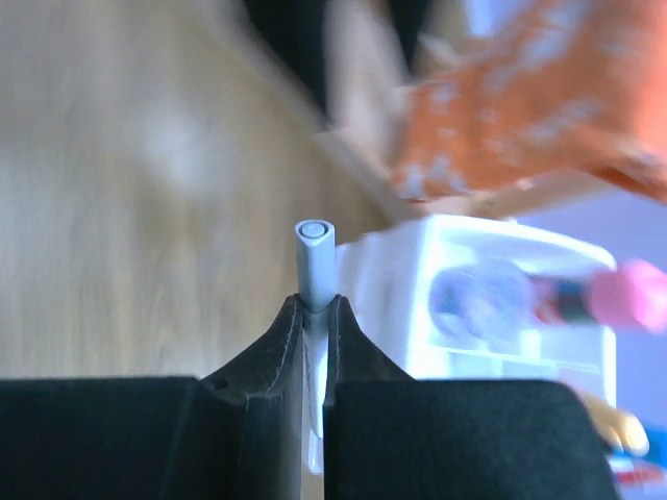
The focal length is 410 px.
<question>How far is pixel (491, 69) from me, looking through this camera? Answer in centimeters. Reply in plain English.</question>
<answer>The distance from the camera to pixel (491, 69) is 41.9 cm.</answer>
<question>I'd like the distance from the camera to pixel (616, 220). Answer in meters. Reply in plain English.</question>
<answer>From the lens, pixel (616, 220) is about 0.543 m away.</answer>
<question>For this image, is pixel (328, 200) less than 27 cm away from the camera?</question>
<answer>no</answer>
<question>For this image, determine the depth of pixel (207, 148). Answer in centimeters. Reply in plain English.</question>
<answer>Pixel (207, 148) appears at a camera distance of 49.3 cm.</answer>
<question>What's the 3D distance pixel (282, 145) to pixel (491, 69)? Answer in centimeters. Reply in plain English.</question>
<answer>The Euclidean distance from pixel (282, 145) to pixel (491, 69) measures 26.4 cm.</answer>
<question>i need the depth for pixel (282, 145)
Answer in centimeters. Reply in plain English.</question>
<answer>Looking through the camera, pixel (282, 145) is about 53.9 cm away.</answer>
